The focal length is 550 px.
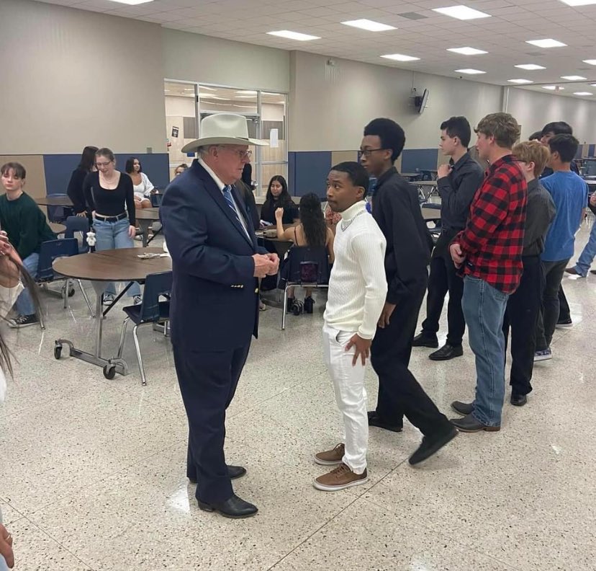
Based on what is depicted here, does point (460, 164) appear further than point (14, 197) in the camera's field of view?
No

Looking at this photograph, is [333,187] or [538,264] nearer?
[333,187]

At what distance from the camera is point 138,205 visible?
7336 mm

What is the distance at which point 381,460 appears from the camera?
2.79 m

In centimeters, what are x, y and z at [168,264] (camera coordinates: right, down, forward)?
(-95, -15, 406)

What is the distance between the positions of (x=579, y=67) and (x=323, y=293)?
43.5ft

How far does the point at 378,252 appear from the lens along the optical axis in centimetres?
221

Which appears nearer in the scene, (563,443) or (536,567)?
(536,567)

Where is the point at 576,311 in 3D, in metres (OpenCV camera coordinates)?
(2.74, 0.26, 5.45)

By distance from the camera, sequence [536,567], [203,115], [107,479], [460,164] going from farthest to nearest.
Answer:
[203,115] → [460,164] → [107,479] → [536,567]

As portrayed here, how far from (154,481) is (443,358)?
2362 mm

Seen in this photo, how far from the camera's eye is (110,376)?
371 centimetres

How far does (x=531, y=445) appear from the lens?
2.94m

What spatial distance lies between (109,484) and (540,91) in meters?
23.1

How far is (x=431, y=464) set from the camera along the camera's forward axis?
2.77 m

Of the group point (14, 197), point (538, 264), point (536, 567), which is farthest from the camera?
point (14, 197)

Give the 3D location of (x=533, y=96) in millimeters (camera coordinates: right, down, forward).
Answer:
(9053, -7229, 21312)

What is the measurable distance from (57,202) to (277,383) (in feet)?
18.0

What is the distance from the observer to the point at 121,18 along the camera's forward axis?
9.09 metres

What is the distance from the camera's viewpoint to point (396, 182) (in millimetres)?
2498

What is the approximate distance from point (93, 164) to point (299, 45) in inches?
270

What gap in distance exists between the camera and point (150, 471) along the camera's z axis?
266 cm

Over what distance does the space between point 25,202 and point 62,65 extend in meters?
4.74
